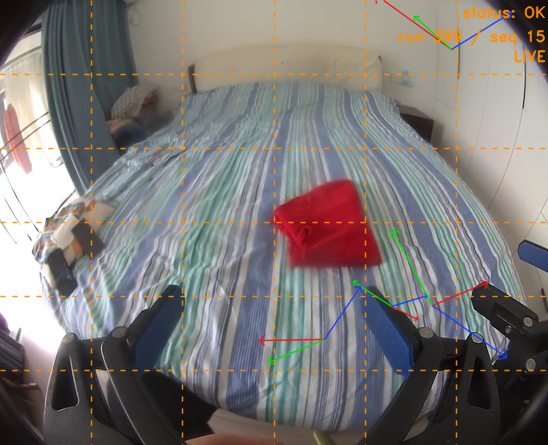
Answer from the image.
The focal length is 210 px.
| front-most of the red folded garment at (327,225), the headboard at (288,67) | red folded garment |
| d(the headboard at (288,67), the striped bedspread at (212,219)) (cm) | 148.1 |
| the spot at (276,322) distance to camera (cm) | 32.7 |
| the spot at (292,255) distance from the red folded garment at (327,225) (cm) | 9.9 |
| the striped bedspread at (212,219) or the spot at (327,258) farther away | striped bedspread at (212,219) |
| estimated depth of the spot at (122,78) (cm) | 137.2 |
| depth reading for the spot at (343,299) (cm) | 34.2 |
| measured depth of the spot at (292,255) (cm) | 41.5 |
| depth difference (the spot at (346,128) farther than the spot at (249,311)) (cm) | 60.8 |
